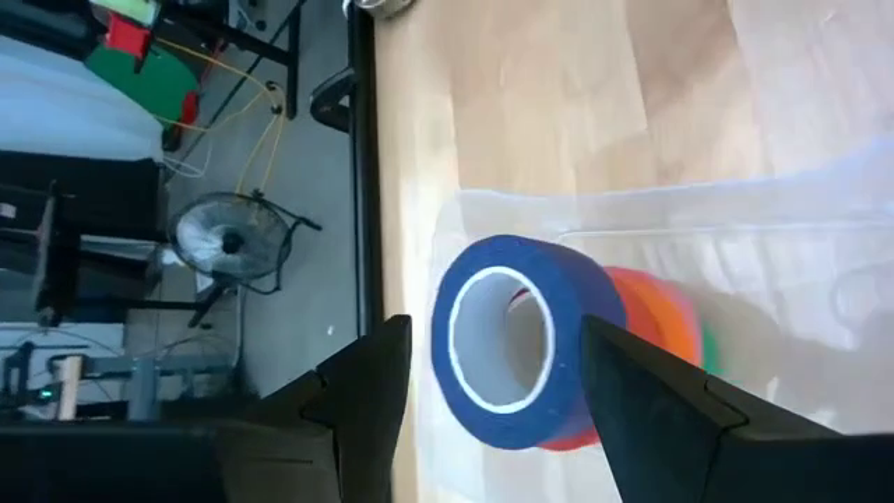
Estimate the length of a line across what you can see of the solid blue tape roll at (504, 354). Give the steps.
Real size: about 6.1 cm
Edge pixels: (486, 443), (552, 245)
Size in pixels = sqrt((552 - 486)^2 + (443 - 245)^2) = 209 px
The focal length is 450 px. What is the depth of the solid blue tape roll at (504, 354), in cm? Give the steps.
Depth = focal length * real size / size in pixels = 450 * 6.1 / 209 = 13.1 cm
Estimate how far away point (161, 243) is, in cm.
339.1
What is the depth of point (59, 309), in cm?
241.3
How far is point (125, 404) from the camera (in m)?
2.420
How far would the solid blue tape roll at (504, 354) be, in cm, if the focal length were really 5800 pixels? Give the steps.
Depth = focal length * real size / size in pixels = 5800 * 6.1 / 209 = 169.3 cm
